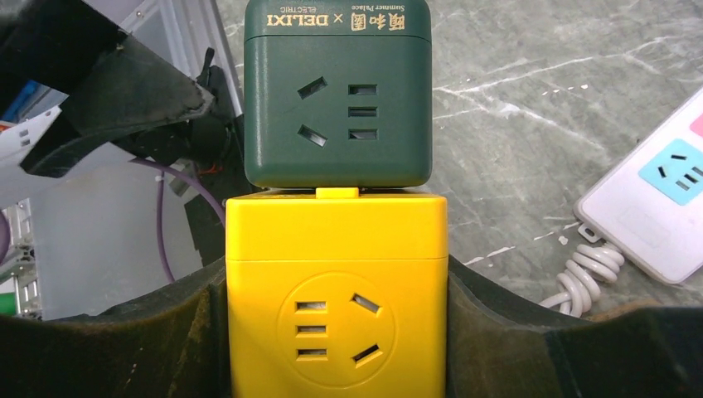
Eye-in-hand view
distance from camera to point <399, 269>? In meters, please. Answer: 0.092 meters.
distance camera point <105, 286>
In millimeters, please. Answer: Looks like 533 millimeters.
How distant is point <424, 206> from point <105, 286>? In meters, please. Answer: About 0.605 meters apart.
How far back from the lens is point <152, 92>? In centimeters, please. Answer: Maybe 19.7 centimeters.
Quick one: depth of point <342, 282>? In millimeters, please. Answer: About 92 millimeters.
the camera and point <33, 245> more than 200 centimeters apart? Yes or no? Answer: no
